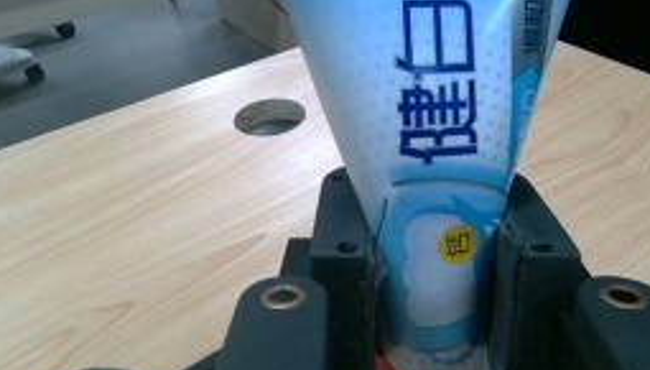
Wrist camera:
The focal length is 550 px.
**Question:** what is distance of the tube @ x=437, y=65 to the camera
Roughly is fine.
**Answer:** About 0.08 m

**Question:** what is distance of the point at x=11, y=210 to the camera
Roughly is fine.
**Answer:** About 0.33 m

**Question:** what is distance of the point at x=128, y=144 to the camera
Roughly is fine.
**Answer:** About 0.38 m

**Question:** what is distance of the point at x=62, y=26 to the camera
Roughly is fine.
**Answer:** About 2.13 m

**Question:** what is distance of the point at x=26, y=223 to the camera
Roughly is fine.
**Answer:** About 0.32 m

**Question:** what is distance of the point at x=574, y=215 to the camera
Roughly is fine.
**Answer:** About 0.28 m

